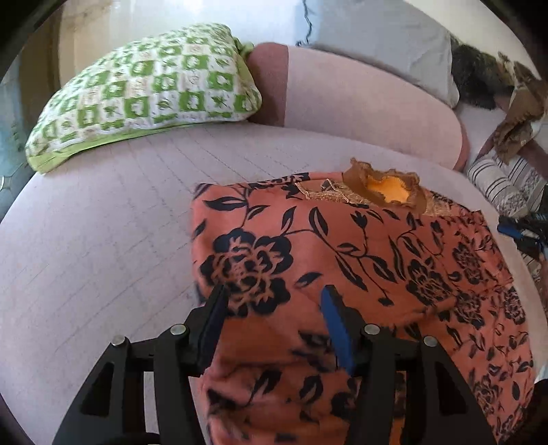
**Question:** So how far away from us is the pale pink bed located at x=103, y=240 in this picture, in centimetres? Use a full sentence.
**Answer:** From where the picture was taken, the pale pink bed located at x=103, y=240 is about 14.7 centimetres away.

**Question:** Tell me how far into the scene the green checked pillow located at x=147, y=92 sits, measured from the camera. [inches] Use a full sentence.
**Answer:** From where the picture was taken, the green checked pillow located at x=147, y=92 is about 8.9 inches away.

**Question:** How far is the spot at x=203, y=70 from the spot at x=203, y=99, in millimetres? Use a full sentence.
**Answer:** The actual distance between the spot at x=203, y=70 and the spot at x=203, y=99 is close to 50 millimetres.

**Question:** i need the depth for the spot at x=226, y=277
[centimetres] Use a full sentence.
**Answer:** Relative to the camera, the spot at x=226, y=277 sits at a depth of 13.8 centimetres.

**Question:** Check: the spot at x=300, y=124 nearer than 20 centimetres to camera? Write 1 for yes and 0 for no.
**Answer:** 0

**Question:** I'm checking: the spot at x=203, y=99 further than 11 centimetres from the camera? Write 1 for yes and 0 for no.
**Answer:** 1

